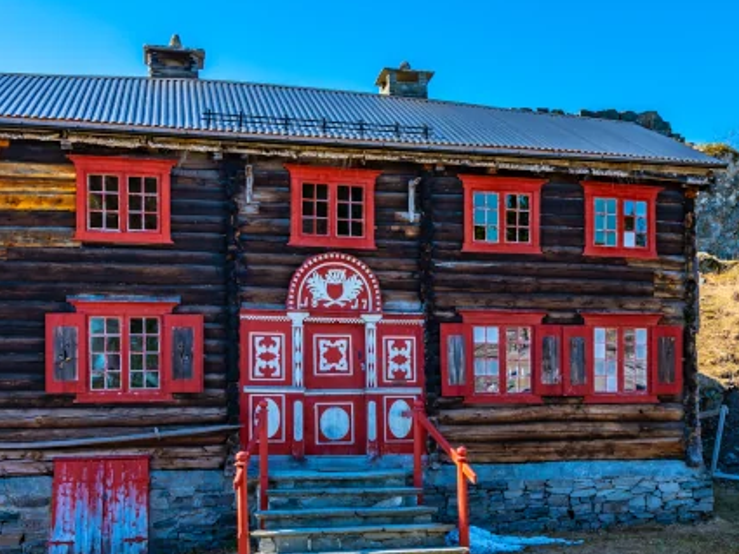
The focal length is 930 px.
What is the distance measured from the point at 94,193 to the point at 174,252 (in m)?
1.57

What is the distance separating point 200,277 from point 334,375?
2.81 metres

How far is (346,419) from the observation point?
1632 cm

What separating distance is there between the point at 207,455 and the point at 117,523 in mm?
1730

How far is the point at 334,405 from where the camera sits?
16279mm

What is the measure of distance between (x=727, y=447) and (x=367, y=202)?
11.4 m

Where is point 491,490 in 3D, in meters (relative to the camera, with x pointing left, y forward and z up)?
(-2.18, 16.34, -3.82)

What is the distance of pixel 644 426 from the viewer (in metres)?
17.0

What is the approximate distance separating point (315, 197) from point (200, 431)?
176 inches

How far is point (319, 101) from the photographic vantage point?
20.0 meters

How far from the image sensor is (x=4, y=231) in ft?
52.2

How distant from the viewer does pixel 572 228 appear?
17.2 metres

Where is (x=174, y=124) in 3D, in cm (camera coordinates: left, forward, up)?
(321, 1637, 255)

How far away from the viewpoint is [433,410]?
16.5m

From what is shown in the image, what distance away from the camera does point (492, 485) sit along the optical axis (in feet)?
53.6

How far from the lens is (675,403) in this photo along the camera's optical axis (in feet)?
56.2

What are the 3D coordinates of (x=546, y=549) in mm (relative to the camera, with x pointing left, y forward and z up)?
(-2854, 14570, -4398)

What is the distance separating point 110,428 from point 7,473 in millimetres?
1655
